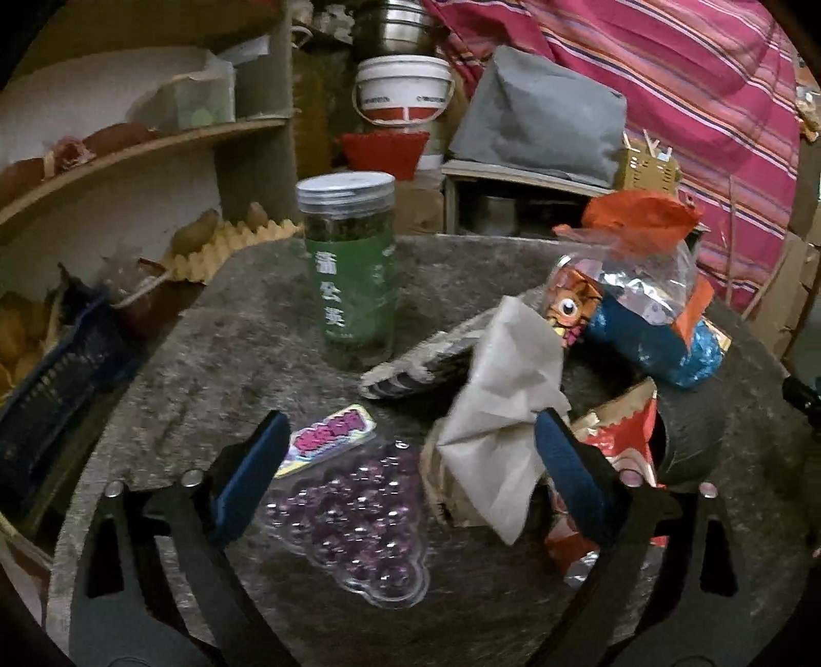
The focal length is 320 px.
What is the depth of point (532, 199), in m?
0.808
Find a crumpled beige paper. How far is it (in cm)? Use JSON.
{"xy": [503, 410], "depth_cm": 10.6}
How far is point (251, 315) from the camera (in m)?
0.276
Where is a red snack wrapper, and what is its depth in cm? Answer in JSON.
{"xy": [620, 442], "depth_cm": 12.6}
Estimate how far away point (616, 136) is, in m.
0.590
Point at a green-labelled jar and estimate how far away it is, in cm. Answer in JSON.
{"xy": [354, 272], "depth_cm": 18.1}
